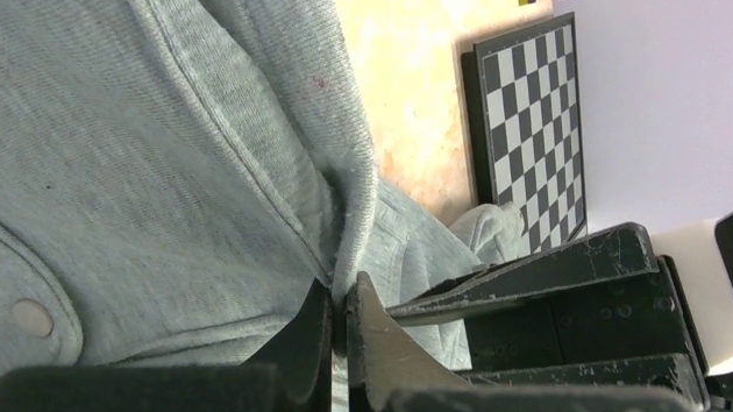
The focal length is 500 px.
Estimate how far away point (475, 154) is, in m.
0.53
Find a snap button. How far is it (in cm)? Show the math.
Location: (33, 318)
Opposite edges: (16, 302), (49, 334)
Span in pixels = √((49 - 16)² + (334 - 302)²) = 46 px
Real span ≈ 1.7 cm
Distance from the camera = focal length · real span / span in pixels = 500 · 1.7 / 46 = 18.5 cm
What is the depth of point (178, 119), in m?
0.12
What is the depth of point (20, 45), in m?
0.12
